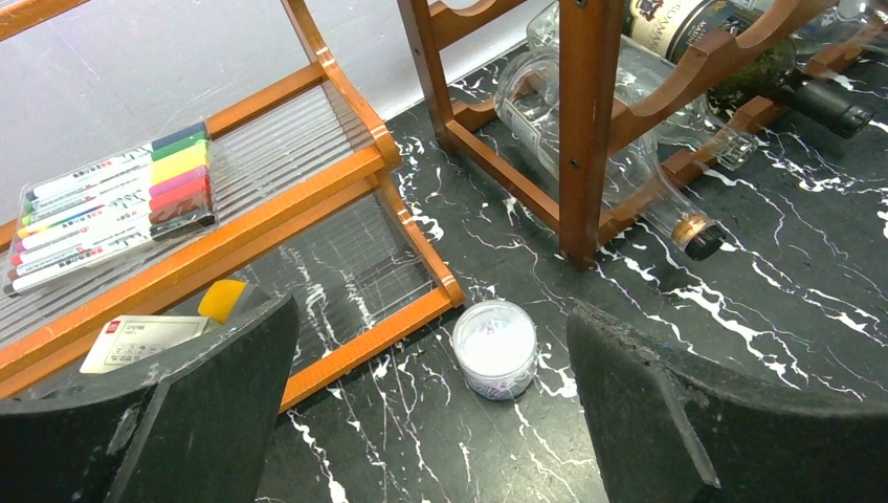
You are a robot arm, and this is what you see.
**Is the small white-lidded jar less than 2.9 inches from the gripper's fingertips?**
No

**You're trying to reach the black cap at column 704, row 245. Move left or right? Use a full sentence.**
To center on the black cap at column 704, row 245, the arm must translate right.

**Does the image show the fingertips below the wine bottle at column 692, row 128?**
Yes.

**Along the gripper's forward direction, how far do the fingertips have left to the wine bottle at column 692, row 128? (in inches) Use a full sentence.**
The forward offset of the wine bottle at column 692, row 128 from the gripper's fingertips along the approach axis is 10.4 inches.

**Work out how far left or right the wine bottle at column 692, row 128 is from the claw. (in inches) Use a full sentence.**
With respect to the gripper tips, the lateral displacement of the wine bottle at column 692, row 128 is 9.2 inches to the right.

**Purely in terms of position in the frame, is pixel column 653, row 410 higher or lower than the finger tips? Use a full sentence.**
Pixel column 653, row 410 is lower in the frame.

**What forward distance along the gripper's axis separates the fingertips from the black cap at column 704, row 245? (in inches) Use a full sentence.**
Looking down the gripper's axis, the fingertips are behind the black cap at column 704, row 245 by 5.1 inches.

